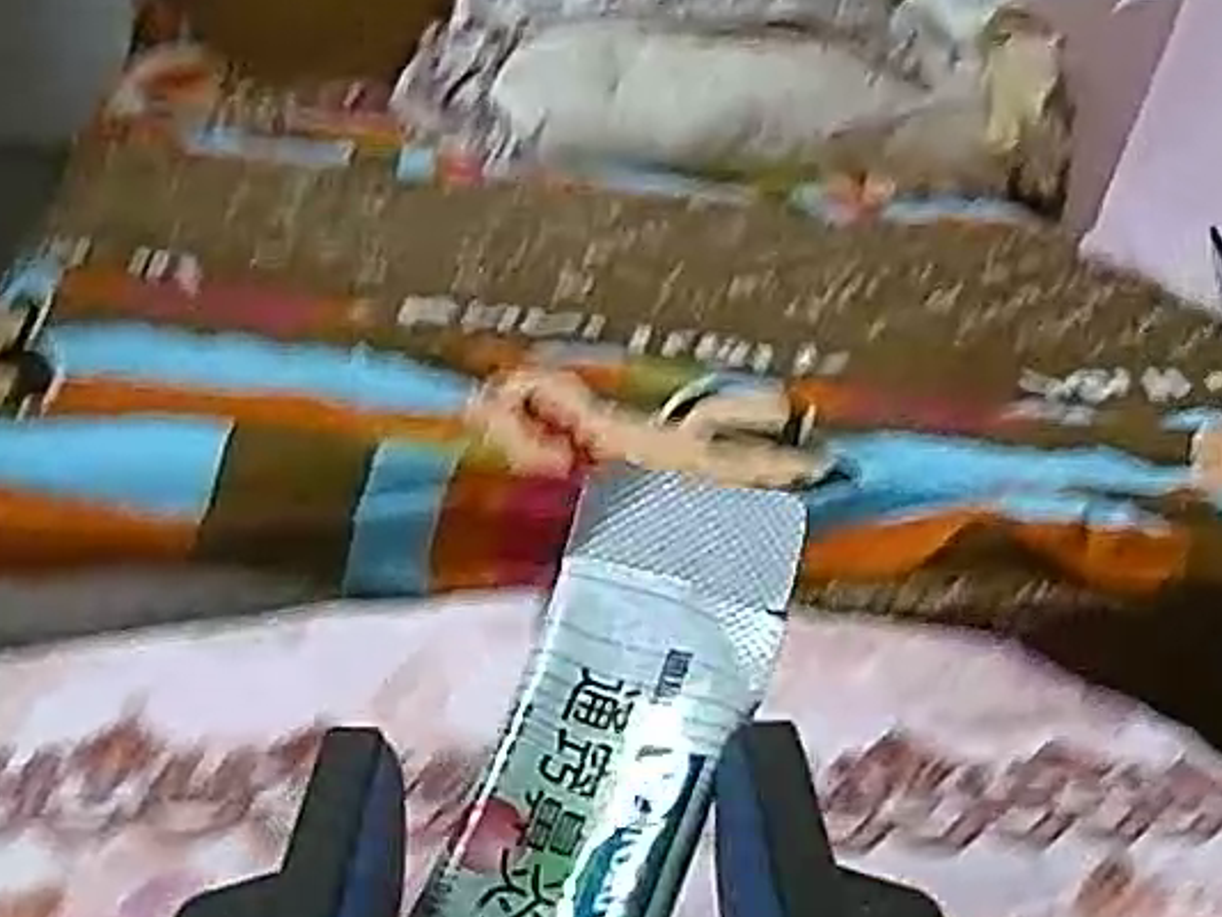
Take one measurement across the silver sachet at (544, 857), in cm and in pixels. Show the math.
Actual span ≈ 2.0 cm
Edge pixels: (461, 827), (676, 906)
Span in pixels = √((676 - 461)² + (906 - 827)²) = 229 px
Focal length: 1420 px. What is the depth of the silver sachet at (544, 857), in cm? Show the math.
Distance = focal length × actual span / span in pixels = 1420 × 2.0 / 229 = 12.4 cm
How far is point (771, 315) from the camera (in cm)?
135.1
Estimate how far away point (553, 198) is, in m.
1.76
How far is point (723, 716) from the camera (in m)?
0.13
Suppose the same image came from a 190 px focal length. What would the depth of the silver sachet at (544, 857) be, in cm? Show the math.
Distance = focal length × actual span / span in pixels = 190 × 2.0 / 229 = 1.7 cm
